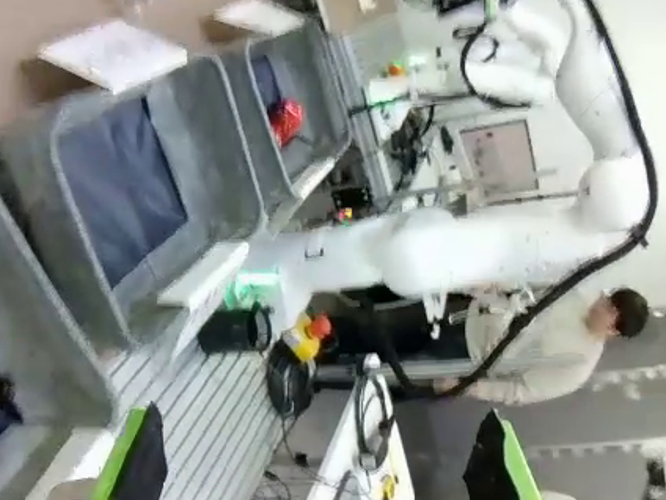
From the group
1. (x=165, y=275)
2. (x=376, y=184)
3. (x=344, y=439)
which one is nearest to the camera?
(x=165, y=275)

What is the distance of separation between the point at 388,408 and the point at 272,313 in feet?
1.78

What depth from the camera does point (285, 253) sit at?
0.99 meters

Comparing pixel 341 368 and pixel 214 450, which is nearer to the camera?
pixel 214 450

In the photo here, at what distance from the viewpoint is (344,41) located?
5.633ft

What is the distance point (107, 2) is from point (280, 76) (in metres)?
0.36

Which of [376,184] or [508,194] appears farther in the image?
[508,194]

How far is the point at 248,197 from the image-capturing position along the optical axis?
686mm

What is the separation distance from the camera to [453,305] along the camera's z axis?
2258 mm

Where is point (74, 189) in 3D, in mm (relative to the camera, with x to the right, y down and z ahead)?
(-253, -64, 518)

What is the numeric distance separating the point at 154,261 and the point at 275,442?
0.58 m

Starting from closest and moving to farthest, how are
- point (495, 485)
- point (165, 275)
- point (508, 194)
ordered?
point (495, 485)
point (165, 275)
point (508, 194)

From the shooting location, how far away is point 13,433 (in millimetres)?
392

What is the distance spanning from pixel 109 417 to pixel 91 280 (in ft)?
0.36

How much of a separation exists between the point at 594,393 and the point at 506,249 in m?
2.86

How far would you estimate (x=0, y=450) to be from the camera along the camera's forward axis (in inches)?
14.82

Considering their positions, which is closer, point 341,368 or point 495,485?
point 495,485

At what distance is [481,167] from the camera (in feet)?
8.86

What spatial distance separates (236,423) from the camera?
3.116 ft

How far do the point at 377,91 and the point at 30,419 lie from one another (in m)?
1.75

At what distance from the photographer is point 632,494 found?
2.55 metres

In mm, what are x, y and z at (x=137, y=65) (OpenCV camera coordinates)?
(-177, -174, 486)

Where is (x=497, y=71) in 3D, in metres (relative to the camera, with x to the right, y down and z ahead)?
(0.590, -0.643, 1.918)
